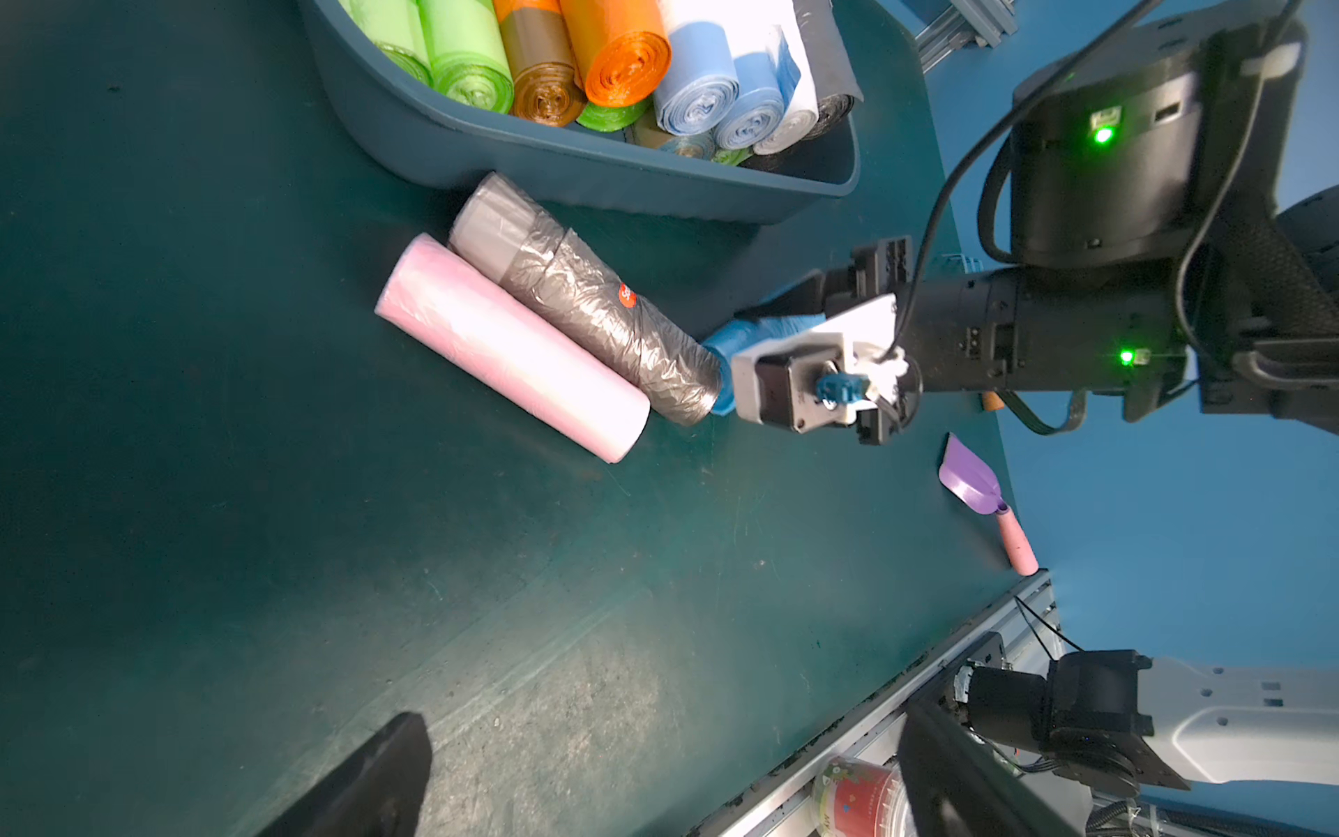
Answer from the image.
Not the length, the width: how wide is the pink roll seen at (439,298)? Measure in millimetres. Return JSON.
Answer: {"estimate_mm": 37}
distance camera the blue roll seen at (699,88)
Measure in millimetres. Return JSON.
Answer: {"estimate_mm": 246}
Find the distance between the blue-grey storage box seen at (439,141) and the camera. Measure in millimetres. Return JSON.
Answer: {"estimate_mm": 188}
